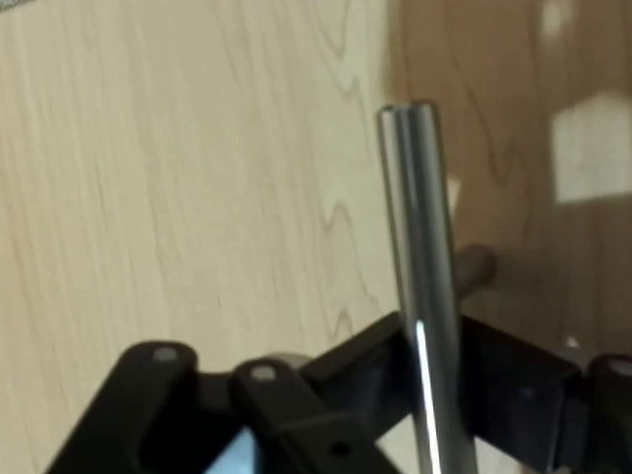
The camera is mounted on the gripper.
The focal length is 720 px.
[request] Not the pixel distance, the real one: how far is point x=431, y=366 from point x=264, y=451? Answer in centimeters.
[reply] Around 4.7 cm.
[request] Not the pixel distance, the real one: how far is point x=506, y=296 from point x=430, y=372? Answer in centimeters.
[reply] Around 3.7 cm.
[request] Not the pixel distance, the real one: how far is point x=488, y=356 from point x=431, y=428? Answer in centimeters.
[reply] Around 2.0 cm.
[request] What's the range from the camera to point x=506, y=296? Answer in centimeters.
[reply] 17.2 cm, roughly.
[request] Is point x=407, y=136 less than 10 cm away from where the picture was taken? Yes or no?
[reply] No
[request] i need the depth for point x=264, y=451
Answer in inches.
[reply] It's about 4.3 in away.
